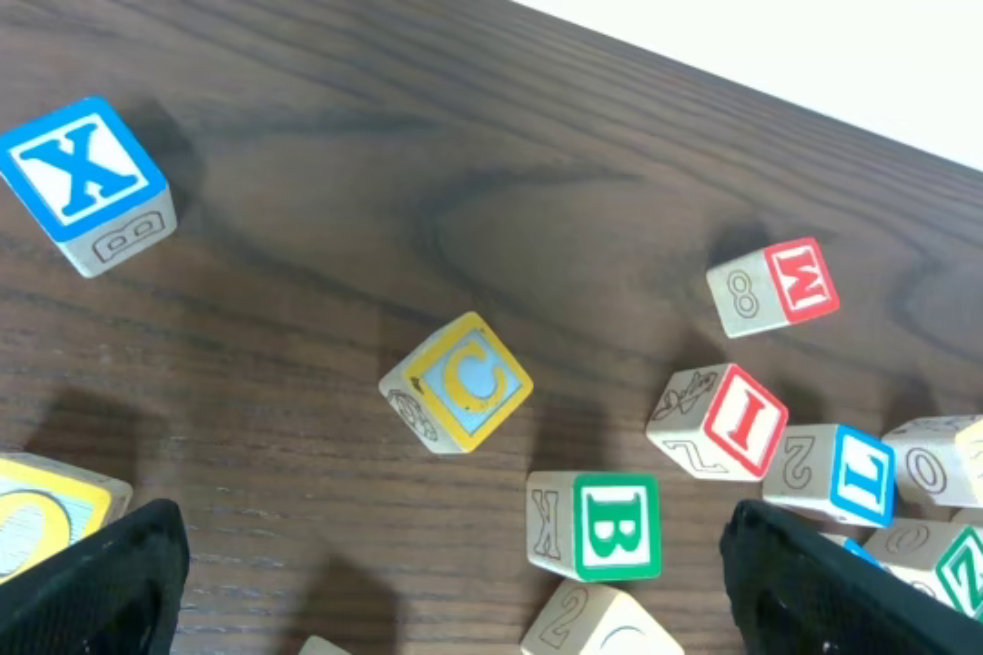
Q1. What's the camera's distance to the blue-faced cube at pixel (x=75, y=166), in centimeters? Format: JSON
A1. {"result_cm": 14.4}

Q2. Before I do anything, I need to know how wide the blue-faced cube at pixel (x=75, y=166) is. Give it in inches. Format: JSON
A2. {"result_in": 1.2}

